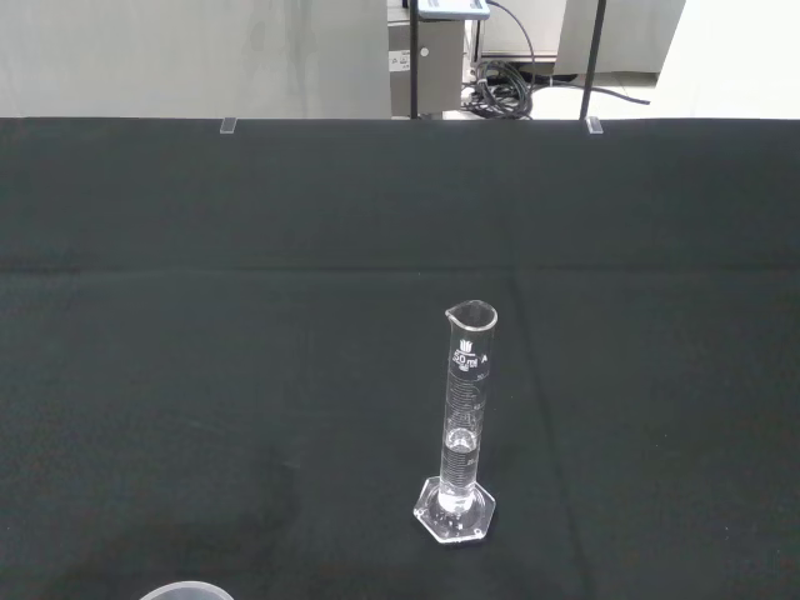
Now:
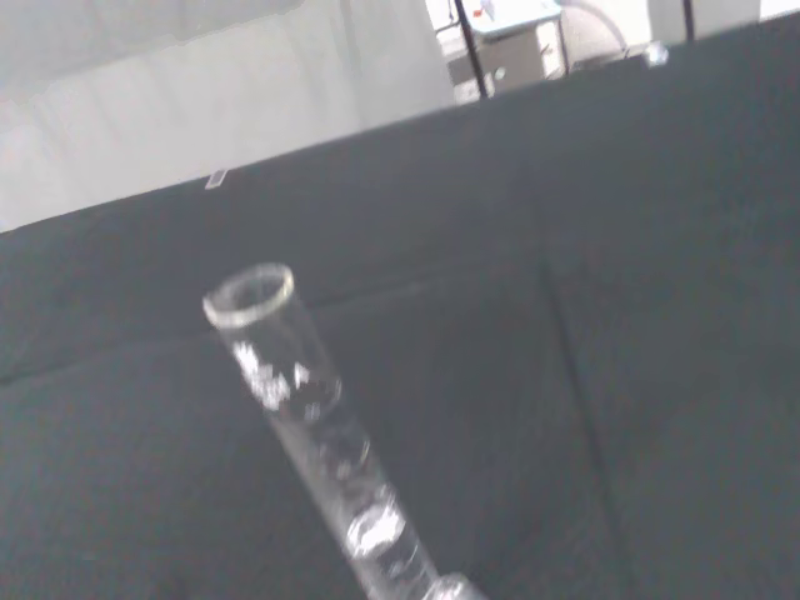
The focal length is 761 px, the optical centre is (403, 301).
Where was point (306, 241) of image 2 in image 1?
[328, 211]
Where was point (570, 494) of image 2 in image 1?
[533, 435]
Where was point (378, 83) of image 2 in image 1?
[325, 34]
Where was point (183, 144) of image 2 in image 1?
[130, 41]
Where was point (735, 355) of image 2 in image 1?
[631, 371]
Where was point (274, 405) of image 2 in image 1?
[466, 369]
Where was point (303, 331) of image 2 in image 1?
[491, 338]
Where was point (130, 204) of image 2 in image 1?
[148, 125]
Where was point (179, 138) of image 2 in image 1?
[128, 34]
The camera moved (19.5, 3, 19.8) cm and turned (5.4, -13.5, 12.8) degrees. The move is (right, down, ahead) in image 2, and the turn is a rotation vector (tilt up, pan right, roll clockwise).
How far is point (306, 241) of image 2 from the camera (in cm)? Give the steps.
In image 1: (328, 211)
Lens distortion: small
Without the rotation = (328, 211) rotated by (-5.4, 13.5, -12.8) degrees = (497, 281)
Shift in x = 497 − 306 = 191 px
Pixels from centre = 497 − 403 = 94 px
Depth = (focal length × move right − pixels from centre × move ahead) / shift = (761 × 19.5 − 94 × 19.8) / 191 = (14839.5 − 1861.2) / 191 = 12978.3 / 191 = 67.9 cm
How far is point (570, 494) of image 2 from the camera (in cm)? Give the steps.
In image 1: (533, 435)
Lens distortion: small
Without the rotation = (533, 435) rotated by (-5.4, 13.5, -12.8) degrees = (771, 467)
Shift in x = 771 − 570 = 201 px
Pixels from centre = 771 − 403 = 368 px
Depth = (focal length × move right − pixels from centre × move ahead) / shift = (761 × 19.5 − 368 × 19.8) / 201 = (14839.5 − 7286.4) / 201 = 7553.1 / 201 = 37.6 cm
